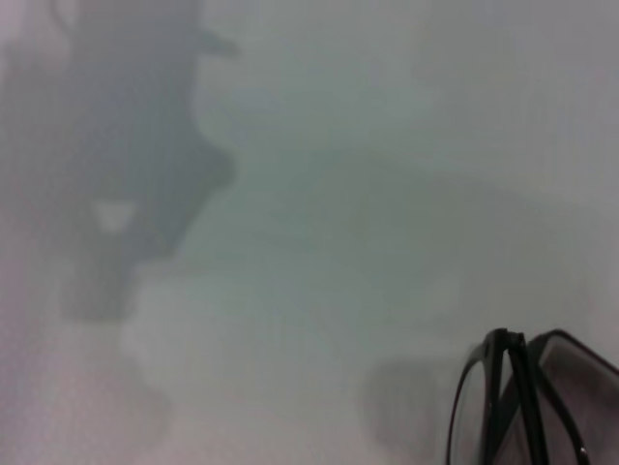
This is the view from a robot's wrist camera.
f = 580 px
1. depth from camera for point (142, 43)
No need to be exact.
Approximately 248 millimeters
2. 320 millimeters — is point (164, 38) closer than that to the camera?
Yes
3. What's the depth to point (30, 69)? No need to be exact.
Approximately 232 millimeters
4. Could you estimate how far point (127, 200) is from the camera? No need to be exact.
Approximately 224 millimeters
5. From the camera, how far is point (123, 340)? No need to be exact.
Approximately 208 millimeters
